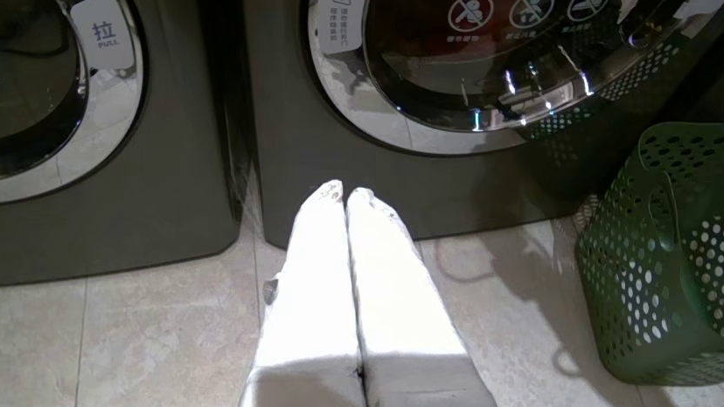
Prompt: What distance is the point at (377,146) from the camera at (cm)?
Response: The point at (377,146) sits about 89.2 cm away.

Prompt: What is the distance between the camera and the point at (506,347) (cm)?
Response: The camera is 107.8 cm from the point at (506,347).

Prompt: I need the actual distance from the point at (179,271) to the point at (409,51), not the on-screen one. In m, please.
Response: Somewhere around 0.626 m.

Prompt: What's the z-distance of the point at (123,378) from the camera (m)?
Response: Around 0.969 m.

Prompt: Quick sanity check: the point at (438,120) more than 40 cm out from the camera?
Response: yes

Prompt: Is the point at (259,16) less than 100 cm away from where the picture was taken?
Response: yes

